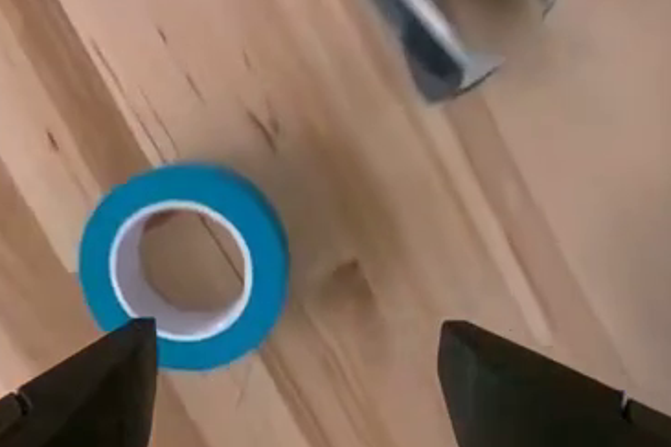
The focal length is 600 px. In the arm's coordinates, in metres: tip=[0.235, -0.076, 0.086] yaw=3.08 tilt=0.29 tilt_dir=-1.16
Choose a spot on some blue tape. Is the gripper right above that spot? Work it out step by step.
Blue tape: at (182, 265)
Spot straight below the gripper: (316, 288)
Gap right in the image ≈ -0.045 m
Gap up in the image ≈ 0.007 m
Image right, in the arm's axes = (cos(yaw), sin(yaw)) = (cos(3.08), sin(3.08)) = (-0.998, 0.062)
Image up, in the arm's axes = (-sin(yaw), cos(yaw)) = (-0.062, -0.998)
Move = gap right × image right + gap up × image up = -0.045 × (-0.998, 0.062) + 0.007 × (-0.062, -0.998) = (0.044, -0.010) m
Target = tip + move = (0.235, -0.076) + (0.044, -0.010) = (0.279, -0.086) m
Length of the move = √(0.044² + (-0.010)²) = 0.045 m
Lined up (within 0.02 m)? 0.045 ≥ 0.02, so no
